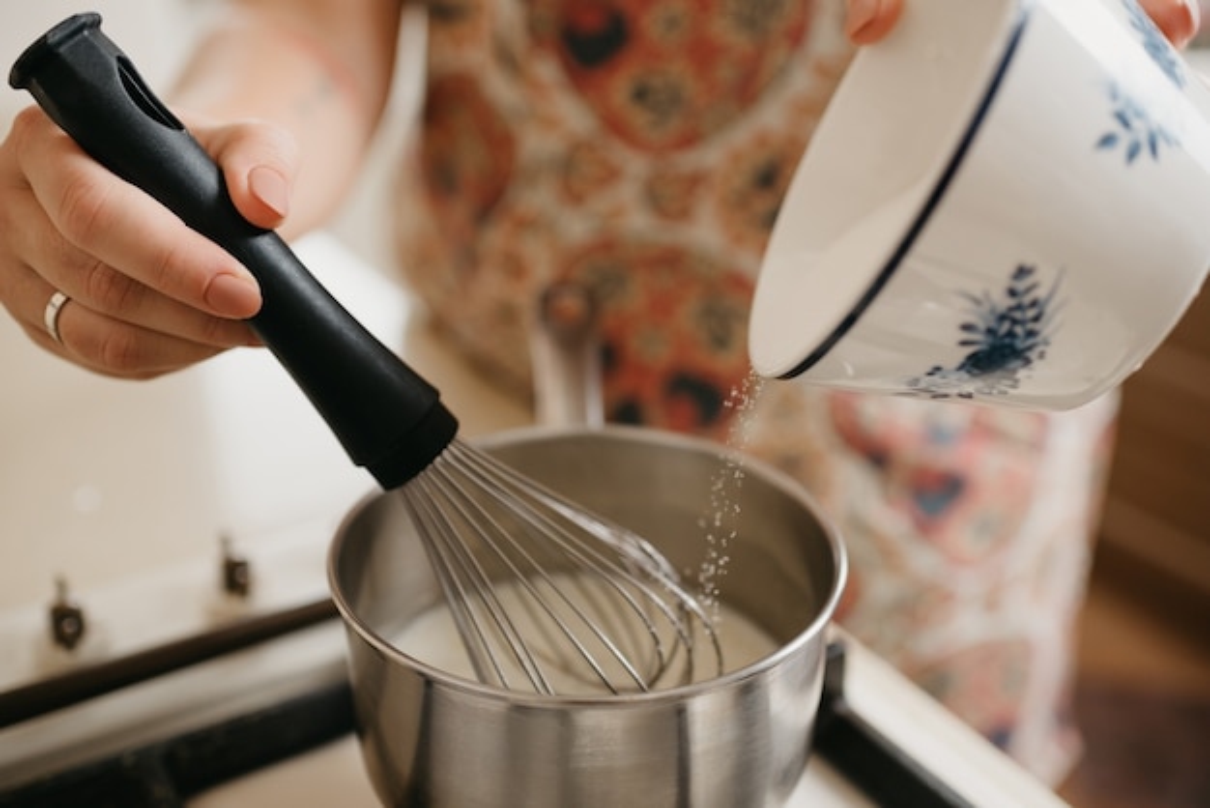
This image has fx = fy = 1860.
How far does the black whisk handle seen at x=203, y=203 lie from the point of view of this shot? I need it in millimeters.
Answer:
490
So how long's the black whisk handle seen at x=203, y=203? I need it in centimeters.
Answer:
15.1
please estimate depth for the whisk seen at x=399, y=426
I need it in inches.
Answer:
19.7
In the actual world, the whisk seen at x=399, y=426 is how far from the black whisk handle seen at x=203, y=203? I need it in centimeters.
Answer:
7.8
